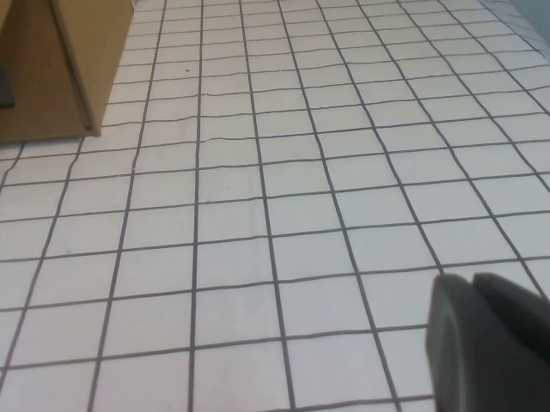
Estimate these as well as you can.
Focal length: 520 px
Of the point at column 30, row 225 and the point at column 136, row 327, the one farther from the camera is the point at column 30, row 225.
The point at column 375, row 37 appears at a camera distance of 56.7 cm.
The distance from the camera to the point at column 383, row 273 is 30.3 cm.
The z-distance from the camera to the point at column 290, row 58 is 53.6 cm.
As far as I can tell, the point at column 318, row 261 is 31.3 cm from the camera.
The segment joining the point at column 533, row 184 and the point at column 290, row 58 has a length of 27.5 cm.
Measured from the camera, the point at column 533, row 184 is 36.0 cm away.
